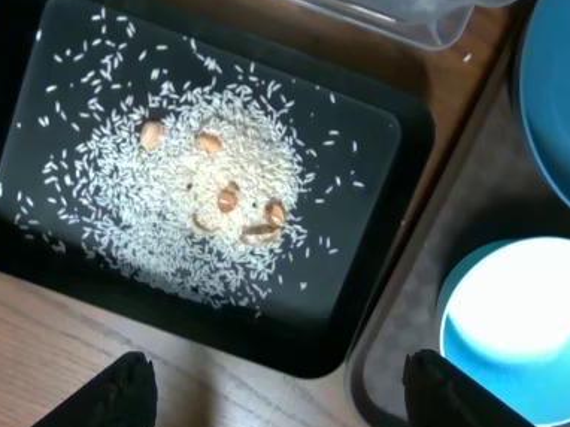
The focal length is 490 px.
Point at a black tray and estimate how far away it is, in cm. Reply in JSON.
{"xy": [296, 338], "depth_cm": 33.8}
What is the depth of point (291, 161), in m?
0.320
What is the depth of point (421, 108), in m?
0.277
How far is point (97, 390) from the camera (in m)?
0.077
